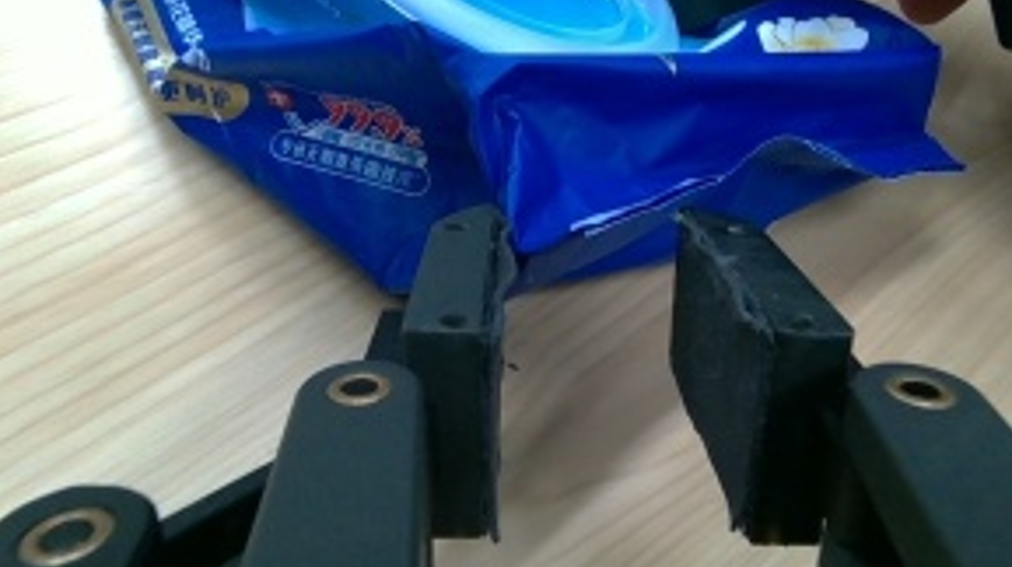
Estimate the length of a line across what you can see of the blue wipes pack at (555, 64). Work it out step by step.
Physical span ≈ 16.6 cm
Edge pixels: (138, 64), (936, 64)
Span in the image = 936 − 138 = 798 px
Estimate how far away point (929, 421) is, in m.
0.066
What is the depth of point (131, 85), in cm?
16.9
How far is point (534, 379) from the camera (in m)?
0.139
